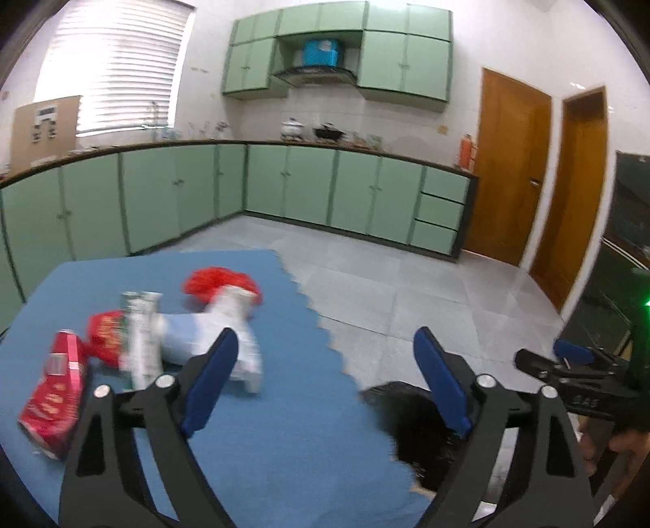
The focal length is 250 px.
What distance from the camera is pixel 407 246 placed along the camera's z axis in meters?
2.06

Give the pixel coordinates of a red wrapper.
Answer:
[104, 335]

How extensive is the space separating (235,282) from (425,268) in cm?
172.5

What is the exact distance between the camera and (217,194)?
6.563 feet

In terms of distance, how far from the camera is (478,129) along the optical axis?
1879mm

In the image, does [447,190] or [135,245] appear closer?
[135,245]

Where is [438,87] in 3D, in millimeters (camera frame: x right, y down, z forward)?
(921, -1474, 1523)

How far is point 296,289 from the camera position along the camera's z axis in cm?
36.6

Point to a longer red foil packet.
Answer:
(55,398)

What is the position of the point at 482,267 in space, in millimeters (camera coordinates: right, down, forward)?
(1444, 8, 2022)

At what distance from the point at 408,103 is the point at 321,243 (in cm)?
160.7

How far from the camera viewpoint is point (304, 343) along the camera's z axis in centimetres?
27.3

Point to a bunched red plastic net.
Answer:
(211, 282)

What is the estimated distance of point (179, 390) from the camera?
0.07 metres

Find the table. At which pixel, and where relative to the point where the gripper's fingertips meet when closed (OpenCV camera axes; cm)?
(284, 439), offset (-3.5, 10.8, 3.8)

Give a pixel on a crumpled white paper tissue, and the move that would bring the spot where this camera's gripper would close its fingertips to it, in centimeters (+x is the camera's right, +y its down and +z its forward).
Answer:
(240,325), offset (-8.1, 2.0, 9.0)

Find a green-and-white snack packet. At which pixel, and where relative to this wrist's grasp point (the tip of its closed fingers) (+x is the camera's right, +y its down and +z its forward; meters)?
(140,337), offset (-0.168, 0.029, 0.042)

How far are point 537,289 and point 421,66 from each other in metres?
2.25

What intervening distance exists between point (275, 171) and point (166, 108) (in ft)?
4.22

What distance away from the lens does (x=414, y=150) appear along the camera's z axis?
2191 mm

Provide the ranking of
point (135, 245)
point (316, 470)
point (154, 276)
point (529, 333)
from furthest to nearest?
point (135, 245)
point (529, 333)
point (154, 276)
point (316, 470)

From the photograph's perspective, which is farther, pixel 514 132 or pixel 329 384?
pixel 514 132

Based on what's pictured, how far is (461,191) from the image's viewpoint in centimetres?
172.2
